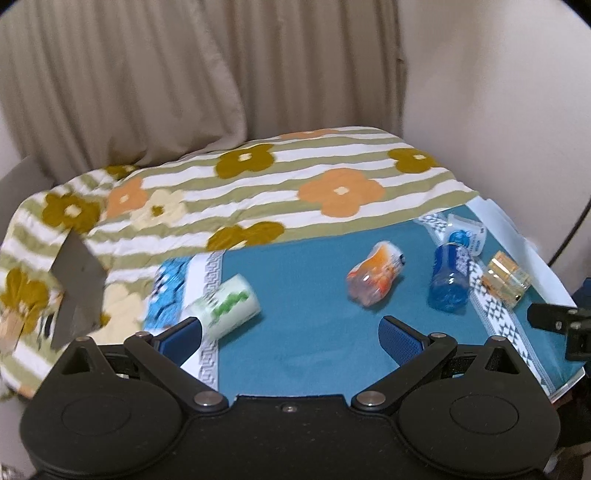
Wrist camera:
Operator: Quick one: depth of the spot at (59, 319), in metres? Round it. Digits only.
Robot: 0.62
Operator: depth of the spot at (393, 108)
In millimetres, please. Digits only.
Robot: 1293
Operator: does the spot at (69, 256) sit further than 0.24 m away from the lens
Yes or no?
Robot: yes
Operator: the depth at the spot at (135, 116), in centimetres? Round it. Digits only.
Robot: 116
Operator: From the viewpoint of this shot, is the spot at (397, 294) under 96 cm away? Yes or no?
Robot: yes
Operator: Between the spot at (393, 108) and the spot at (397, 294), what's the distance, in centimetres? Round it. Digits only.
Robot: 133
